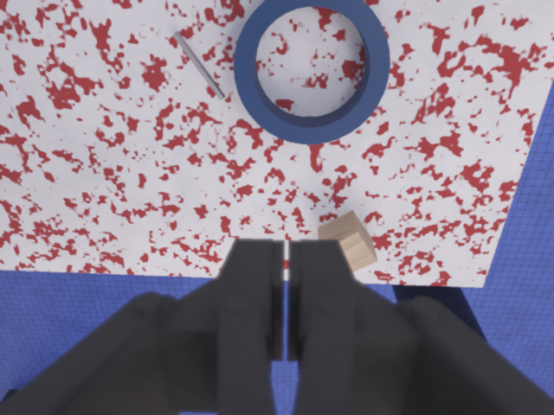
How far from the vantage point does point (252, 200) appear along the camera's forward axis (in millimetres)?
343

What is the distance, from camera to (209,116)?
0.31 m

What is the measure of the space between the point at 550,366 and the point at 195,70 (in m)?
1.52

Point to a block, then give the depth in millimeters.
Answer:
(351,239), 317 millimeters

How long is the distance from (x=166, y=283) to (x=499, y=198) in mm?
1053

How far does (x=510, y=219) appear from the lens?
1.05m

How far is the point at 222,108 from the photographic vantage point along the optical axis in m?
0.30

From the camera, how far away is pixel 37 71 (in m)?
0.30

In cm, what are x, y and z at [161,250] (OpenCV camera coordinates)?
(-10.6, 3.9, 37.5)

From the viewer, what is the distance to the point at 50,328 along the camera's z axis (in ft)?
4.42

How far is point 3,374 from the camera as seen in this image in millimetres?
1483

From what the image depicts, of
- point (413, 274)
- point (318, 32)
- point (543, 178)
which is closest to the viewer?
point (318, 32)

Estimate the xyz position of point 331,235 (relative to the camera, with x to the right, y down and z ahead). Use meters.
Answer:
(0.045, 0.023, 0.330)

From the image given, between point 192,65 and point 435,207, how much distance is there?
0.728ft

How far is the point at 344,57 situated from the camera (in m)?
0.28

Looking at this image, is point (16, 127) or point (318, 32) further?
point (16, 127)

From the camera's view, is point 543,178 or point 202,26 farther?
point 543,178

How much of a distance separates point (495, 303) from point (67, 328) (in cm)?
134.3
